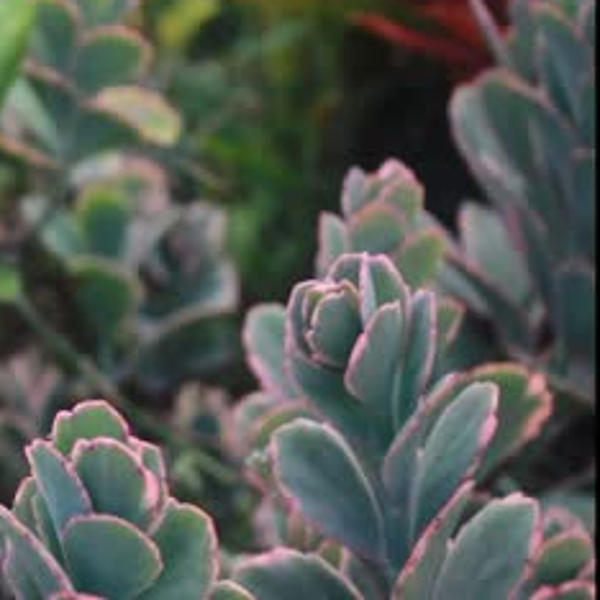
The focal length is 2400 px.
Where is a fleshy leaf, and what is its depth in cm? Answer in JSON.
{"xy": [326, 485], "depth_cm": 67.1}
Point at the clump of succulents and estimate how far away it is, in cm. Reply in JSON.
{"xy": [534, 167], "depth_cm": 88.8}
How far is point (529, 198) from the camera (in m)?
0.889
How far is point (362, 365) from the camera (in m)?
0.671
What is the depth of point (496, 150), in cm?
88.6
